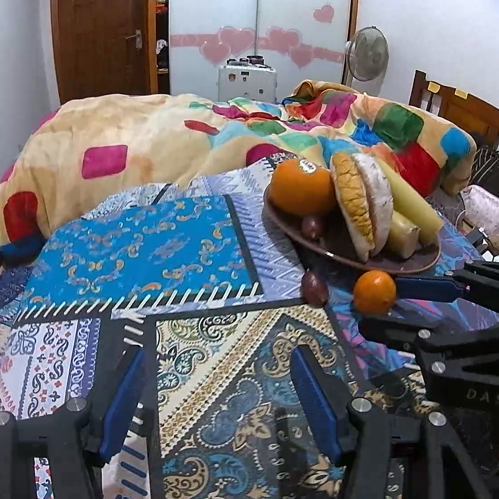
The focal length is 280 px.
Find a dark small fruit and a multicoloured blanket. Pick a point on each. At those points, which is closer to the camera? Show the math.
Dark small fruit: at (315, 290), depth ≈ 18.7 cm
Multicoloured blanket: at (102, 146), depth ≈ 46.8 cm
Depths: 18.7 < 46.8
Closer to the camera: dark small fruit
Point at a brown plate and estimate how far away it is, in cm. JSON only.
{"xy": [335, 244], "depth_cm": 22.3}
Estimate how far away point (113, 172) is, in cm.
44.4
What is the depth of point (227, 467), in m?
0.114
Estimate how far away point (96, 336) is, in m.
0.171
